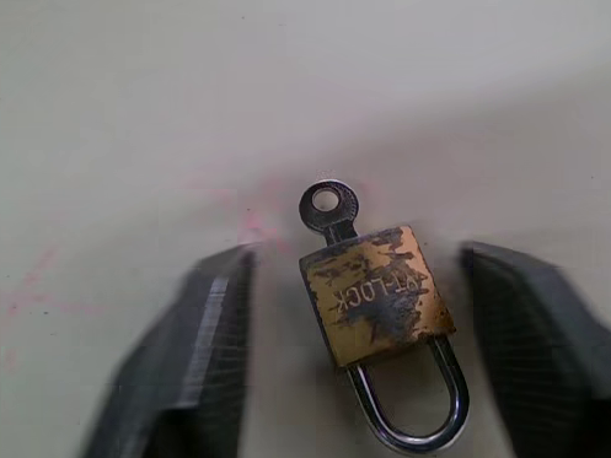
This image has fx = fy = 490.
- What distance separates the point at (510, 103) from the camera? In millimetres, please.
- 119 mm.
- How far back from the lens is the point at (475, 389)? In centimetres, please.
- 9.0 cm.
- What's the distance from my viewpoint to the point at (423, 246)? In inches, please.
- 4.1 in.
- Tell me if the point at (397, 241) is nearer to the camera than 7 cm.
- Nope.
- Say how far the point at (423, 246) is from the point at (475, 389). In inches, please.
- 1.2 in.
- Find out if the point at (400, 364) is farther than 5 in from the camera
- Nope.
